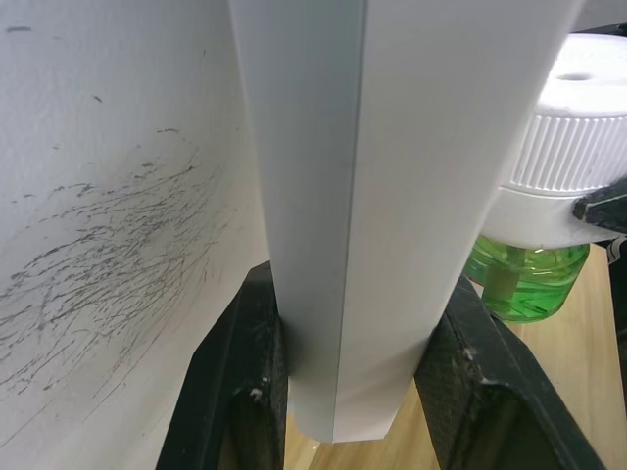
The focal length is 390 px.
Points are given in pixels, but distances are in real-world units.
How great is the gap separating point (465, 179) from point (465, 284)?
0.095 ft

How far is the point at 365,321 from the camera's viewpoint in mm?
62

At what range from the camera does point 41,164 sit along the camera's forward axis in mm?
96

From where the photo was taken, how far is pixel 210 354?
61 millimetres

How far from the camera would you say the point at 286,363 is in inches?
2.90

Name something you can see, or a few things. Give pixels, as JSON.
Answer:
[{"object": "green liquid bottle", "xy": [524, 284]}]

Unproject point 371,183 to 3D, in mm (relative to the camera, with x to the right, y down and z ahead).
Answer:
(7, -7, 49)

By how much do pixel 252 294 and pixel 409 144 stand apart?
40mm

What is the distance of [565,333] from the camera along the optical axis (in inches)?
16.08

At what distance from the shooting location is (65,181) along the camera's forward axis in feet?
0.341

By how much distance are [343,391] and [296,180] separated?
4.8 centimetres

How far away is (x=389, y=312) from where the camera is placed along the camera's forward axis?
6.1 cm

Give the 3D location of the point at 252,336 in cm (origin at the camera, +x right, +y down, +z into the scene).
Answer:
(-1.0, 1.6, 6.2)

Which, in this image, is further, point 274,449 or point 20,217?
point 20,217

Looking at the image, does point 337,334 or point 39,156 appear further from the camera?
point 39,156

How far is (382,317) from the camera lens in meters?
0.061

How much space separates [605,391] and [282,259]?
433 mm

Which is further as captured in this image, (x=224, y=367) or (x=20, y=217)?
(x=20, y=217)
